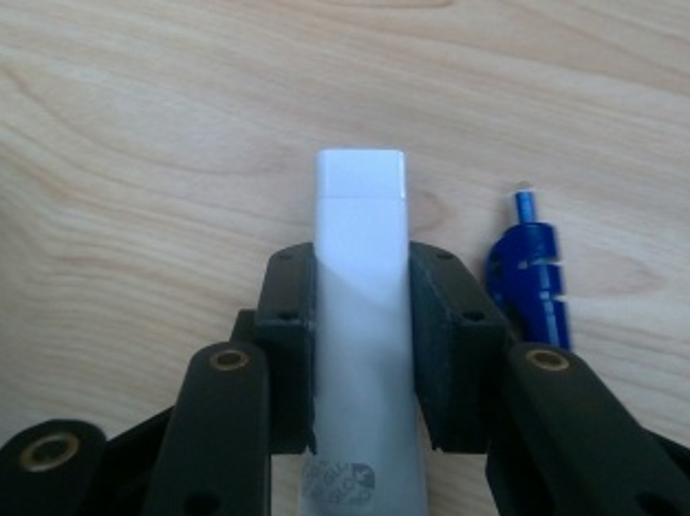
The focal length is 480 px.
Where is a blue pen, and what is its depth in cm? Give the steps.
Pixel: (521, 270)
Opposite edges: (486, 275), (556, 266)
Apparent span = sqrt((556 - 486)^2 + (275 - 266)^2) = 71 px
Real span ≈ 1.5 cm
Distance = focal length * real span / apparent span = 480 * 1.5 / 71 = 10.1 cm
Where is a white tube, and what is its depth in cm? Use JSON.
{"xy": [362, 488], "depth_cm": 8.0}
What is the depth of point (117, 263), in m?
0.121
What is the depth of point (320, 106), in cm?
12.9
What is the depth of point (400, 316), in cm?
8.9
